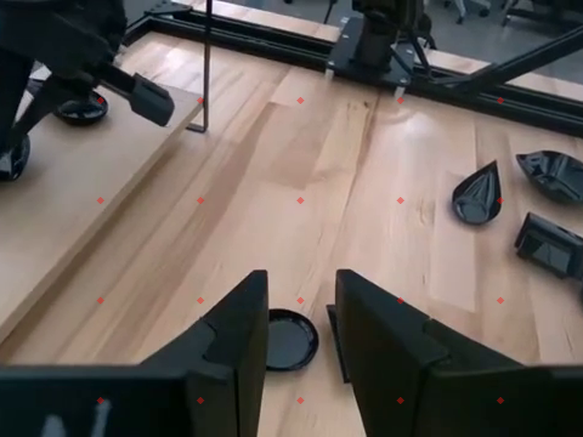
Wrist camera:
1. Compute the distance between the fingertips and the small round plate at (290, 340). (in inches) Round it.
8 inches
